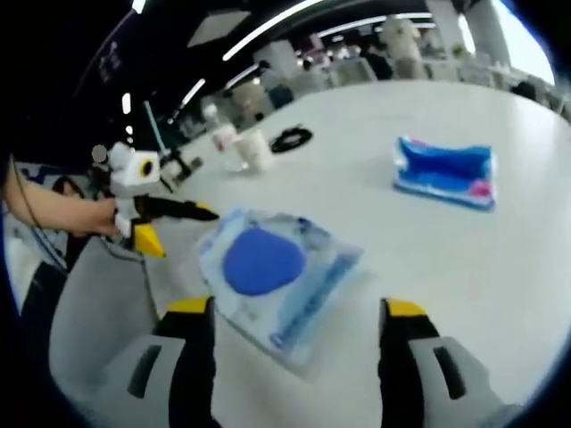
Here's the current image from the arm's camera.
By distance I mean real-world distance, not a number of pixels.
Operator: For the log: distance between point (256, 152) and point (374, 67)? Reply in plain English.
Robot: Straight-line distance, point (256, 152) to point (374, 67): 197.5 centimetres.
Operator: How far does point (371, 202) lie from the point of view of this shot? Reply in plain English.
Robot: Point (371, 202) has a depth from the camera of 20.0 centimetres.
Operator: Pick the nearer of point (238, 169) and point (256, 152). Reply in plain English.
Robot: Of point (238, 169) and point (256, 152), nearest the camera position is point (256, 152).
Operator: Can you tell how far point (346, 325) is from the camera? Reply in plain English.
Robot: Point (346, 325) lies at roughly 12.3 centimetres from the camera.
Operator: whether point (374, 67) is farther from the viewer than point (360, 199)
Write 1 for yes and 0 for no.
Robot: 1
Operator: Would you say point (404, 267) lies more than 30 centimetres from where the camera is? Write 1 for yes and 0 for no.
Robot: 0
